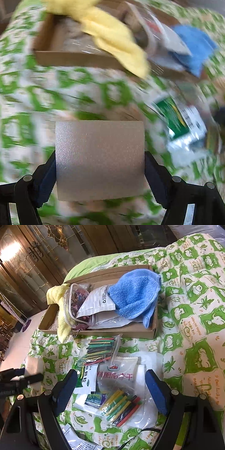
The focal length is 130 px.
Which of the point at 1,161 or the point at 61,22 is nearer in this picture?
the point at 1,161

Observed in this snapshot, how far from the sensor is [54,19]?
0.179 metres

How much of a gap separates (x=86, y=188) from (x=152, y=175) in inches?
1.97

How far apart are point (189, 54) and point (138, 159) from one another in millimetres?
186

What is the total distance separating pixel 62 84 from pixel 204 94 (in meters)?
0.269

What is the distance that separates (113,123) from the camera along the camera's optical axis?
10.0 centimetres

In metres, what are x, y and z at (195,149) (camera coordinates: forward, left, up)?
(0.148, -0.117, -0.047)

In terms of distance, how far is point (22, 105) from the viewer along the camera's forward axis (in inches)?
4.70

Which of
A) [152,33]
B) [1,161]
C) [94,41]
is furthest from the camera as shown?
[94,41]

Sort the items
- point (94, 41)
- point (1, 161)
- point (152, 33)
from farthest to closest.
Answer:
1. point (94, 41)
2. point (152, 33)
3. point (1, 161)

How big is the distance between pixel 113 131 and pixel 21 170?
101mm

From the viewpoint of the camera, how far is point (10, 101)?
0.116 metres

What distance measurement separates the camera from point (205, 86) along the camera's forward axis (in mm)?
233

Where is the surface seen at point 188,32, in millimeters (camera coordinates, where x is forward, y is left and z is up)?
(179, -144, 151)

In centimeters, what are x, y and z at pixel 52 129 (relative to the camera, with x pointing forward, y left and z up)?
(12.2, 6.1, -1.7)

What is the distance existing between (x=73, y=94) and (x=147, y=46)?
0.106m

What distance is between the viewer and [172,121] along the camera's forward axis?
0.158 m

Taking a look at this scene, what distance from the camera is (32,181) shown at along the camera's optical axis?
5.9 centimetres

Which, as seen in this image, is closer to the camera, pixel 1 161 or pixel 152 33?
pixel 1 161

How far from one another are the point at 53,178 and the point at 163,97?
0.162 metres

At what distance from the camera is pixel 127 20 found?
0.509ft

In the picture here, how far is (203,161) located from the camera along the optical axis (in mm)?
167
